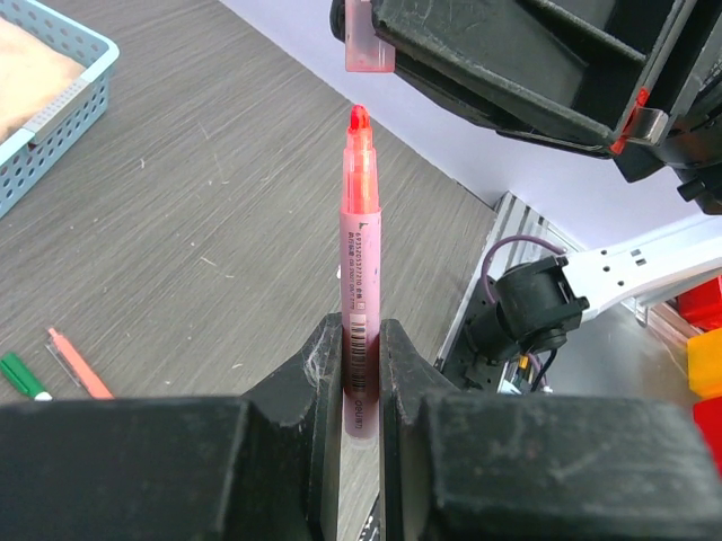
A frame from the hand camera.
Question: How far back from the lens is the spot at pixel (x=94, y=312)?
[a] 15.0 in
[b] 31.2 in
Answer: a

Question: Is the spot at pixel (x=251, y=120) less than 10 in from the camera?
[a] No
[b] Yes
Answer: a

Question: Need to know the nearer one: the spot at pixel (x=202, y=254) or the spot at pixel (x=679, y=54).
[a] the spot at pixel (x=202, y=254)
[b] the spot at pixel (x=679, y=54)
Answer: b

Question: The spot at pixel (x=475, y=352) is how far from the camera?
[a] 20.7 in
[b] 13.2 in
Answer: a

